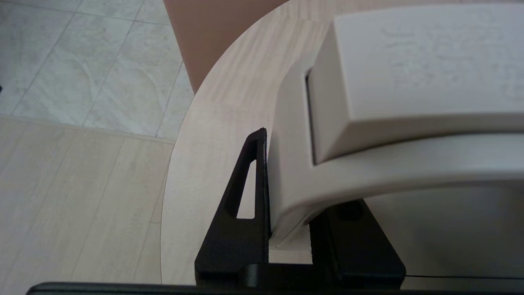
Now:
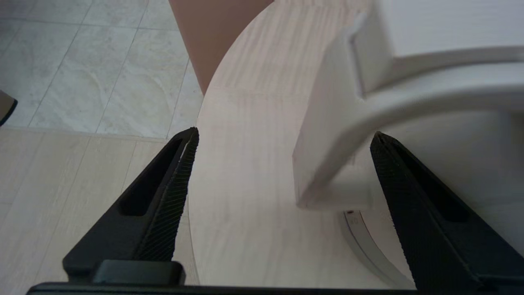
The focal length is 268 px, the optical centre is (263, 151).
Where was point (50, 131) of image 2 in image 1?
[35, 121]
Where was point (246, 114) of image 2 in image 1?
[230, 132]
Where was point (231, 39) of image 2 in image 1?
[226, 43]
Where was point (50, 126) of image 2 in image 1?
[35, 115]
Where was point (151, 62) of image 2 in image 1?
[145, 57]
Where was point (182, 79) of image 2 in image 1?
[176, 77]
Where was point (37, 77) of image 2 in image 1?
[24, 64]
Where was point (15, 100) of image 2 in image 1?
[1, 87]
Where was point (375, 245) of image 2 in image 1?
hidden
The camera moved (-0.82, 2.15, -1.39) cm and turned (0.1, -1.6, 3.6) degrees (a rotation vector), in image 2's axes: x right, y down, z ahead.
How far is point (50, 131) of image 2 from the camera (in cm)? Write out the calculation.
Same point in image 1: (35, 121)
Lens distortion: small
Without the rotation = (35, 121) rotated by (-0.1, 1.6, -3.6) degrees = (46, 136)
Parallax in y = 136 - 131 = 5 px, too small to triangulate
Depth by eye ≈ 113.0 cm
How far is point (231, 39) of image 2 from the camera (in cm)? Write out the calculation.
Same point in image 1: (226, 43)
Lens distortion: small
Without the rotation = (226, 43) rotated by (-0.1, 1.6, -3.6) degrees = (227, 46)
Parallax in y = 46 - 39 = 7 px, too small to triangulate
Depth by eye ≈ 57.6 cm
